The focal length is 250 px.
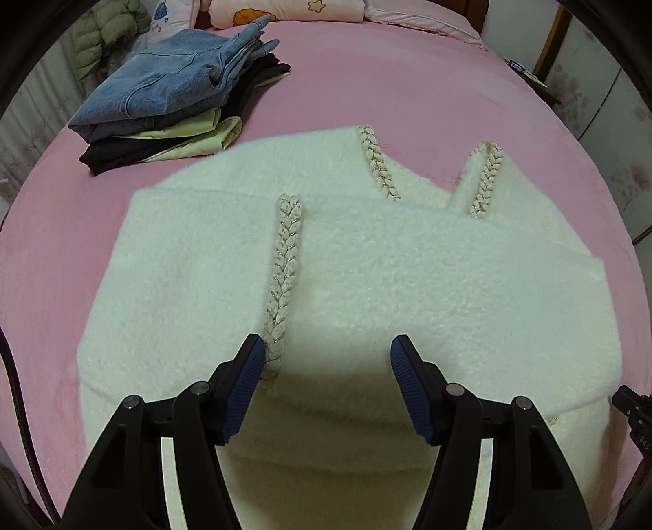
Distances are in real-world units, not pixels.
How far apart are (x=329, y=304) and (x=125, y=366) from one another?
5.81 inches

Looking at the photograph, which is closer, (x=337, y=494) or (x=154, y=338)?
(x=337, y=494)

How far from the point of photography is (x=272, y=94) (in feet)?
0.975

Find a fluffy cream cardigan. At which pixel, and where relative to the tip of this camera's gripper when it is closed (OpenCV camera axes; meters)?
[407, 285], offset (0.051, -0.029, 0.013)

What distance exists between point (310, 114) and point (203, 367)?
30.0 centimetres

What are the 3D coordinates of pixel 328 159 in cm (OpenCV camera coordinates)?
(0.5, -10.1, 20.3)

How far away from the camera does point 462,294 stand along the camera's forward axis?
0.459 ft

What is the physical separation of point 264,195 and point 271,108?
0.185 meters

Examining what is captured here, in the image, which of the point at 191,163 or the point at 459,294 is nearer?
the point at 459,294

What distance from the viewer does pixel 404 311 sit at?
138 millimetres

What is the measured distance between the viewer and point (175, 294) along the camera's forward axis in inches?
5.94

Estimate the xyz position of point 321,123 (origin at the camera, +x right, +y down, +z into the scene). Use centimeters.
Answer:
(0.0, -18.3, 26.5)

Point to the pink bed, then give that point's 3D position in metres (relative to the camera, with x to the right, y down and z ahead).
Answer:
(407,89), at (0.150, -0.326, 0.336)

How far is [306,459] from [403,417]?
0.059 m

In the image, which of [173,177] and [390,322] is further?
[173,177]

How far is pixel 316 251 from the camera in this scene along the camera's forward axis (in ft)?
0.507

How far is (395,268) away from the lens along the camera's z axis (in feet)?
0.484

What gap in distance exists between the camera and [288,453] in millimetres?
114

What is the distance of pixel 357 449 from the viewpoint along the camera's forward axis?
11.5 cm
